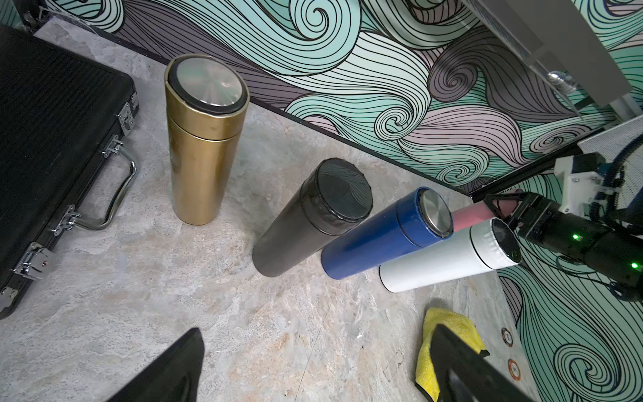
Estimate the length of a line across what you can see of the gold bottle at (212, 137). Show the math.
True span ≈ 6.3 cm
Opposite edges: (169, 141), (239, 136)
Apparent span = √((239 − 169)² + (141 − 136)²) = 70 px
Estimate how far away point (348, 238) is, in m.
0.36
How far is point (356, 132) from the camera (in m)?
0.63
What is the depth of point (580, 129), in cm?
60.7
